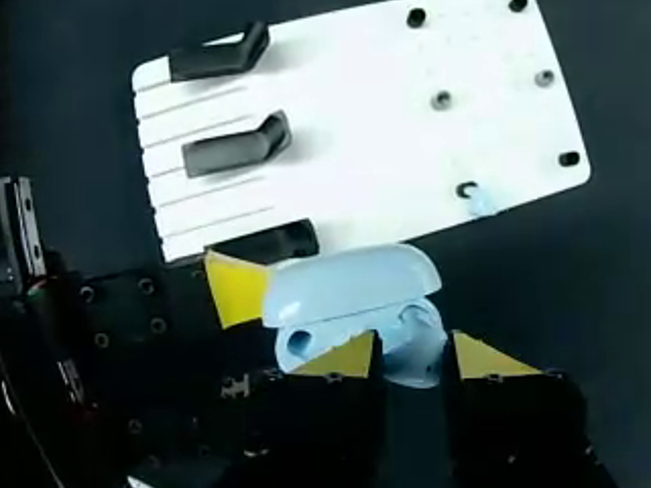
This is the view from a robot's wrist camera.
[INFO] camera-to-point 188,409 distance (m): 0.125
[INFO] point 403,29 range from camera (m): 0.256
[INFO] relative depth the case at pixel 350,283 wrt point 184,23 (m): -0.162
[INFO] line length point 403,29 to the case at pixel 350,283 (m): 0.219
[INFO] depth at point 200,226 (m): 0.269
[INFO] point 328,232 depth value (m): 0.268
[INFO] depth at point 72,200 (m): 0.278
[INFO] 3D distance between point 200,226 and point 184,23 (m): 0.144
